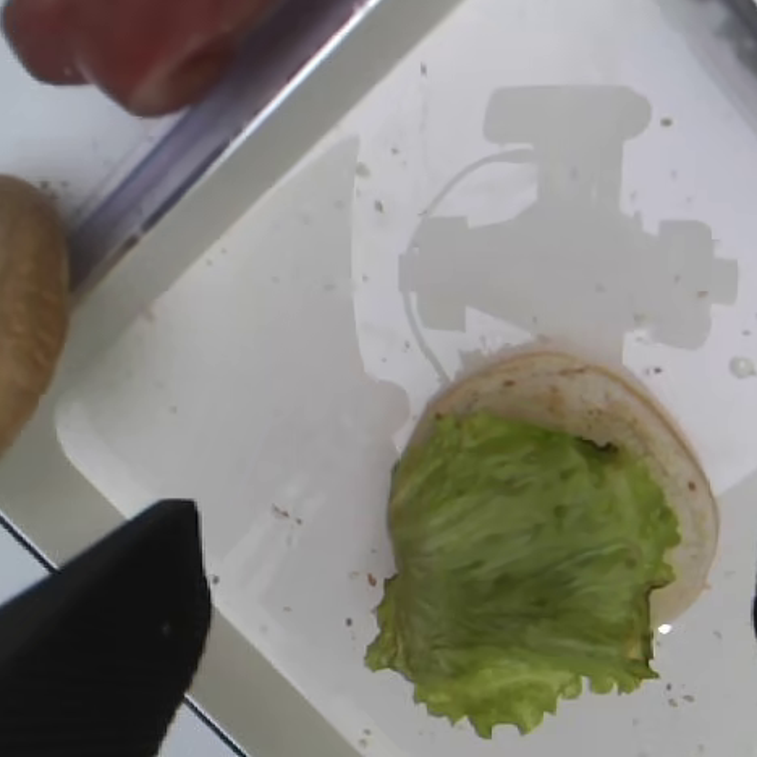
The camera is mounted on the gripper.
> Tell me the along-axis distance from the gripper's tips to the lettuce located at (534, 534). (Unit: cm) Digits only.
6.4
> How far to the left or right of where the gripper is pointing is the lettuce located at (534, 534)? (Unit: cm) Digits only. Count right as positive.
1.3
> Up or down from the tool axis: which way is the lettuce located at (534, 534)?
down
